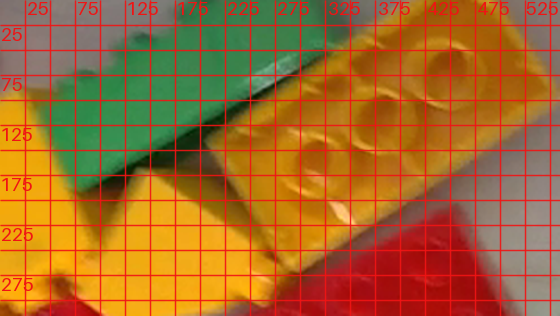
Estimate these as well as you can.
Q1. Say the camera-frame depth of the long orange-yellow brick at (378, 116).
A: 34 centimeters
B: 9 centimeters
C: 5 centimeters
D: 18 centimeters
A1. D: 18 centimeters

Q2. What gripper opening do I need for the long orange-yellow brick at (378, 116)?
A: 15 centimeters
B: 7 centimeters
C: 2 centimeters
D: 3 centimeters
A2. D: 3 centimeters

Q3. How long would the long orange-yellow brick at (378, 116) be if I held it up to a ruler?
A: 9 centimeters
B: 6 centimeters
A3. B: 6 centimeters

